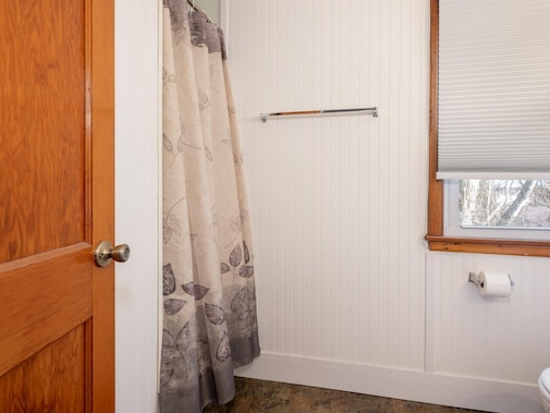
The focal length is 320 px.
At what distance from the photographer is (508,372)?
147 cm

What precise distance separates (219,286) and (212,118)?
32.3 inches

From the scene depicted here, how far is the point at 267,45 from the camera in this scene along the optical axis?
1.77m

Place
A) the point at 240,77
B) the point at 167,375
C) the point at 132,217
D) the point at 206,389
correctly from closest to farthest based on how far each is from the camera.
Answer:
1. the point at 132,217
2. the point at 167,375
3. the point at 206,389
4. the point at 240,77

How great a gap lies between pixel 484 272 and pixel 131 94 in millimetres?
1617

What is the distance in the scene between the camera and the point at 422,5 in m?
1.53

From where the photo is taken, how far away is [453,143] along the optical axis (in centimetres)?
150

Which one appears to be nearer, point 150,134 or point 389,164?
point 150,134

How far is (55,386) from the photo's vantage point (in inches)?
30.0

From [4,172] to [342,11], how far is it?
1.63 m

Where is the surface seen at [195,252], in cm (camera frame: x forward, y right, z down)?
(146, -34, 20)

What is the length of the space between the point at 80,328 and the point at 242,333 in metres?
1.01

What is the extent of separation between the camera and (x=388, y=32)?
157cm

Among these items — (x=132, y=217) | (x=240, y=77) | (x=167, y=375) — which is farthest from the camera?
(x=240, y=77)

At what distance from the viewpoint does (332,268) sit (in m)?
1.72

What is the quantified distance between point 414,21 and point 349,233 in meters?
1.13

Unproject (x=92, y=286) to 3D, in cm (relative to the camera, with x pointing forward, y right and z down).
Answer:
(85, -45, 20)

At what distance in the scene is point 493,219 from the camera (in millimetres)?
1551

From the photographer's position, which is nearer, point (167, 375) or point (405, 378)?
point (167, 375)

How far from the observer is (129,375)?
1.05 m

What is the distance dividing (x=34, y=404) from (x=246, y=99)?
1.55 meters

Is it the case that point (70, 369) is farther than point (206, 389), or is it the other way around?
point (206, 389)

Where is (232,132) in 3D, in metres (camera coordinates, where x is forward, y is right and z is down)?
(1.74, -0.22, -0.40)
